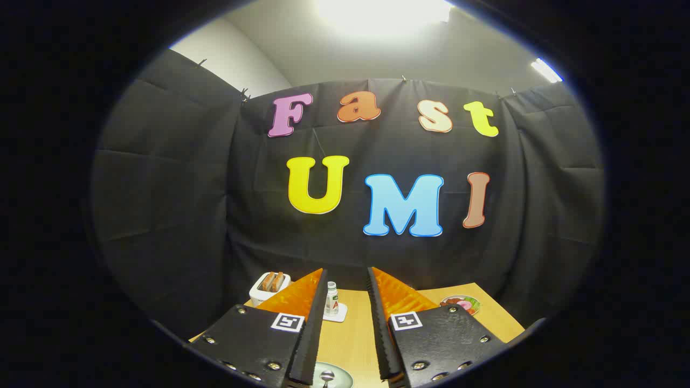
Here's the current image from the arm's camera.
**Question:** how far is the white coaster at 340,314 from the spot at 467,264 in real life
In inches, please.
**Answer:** About 25.2 in.

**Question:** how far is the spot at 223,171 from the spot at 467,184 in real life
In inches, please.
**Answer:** About 50.4 in.

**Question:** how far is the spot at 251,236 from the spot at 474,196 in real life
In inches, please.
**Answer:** About 43.8 in.

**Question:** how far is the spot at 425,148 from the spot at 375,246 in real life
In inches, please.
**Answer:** About 21.0 in.

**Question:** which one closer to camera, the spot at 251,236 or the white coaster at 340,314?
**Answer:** The white coaster at 340,314.

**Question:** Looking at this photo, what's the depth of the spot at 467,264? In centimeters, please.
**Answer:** About 64.0 cm from the camera.

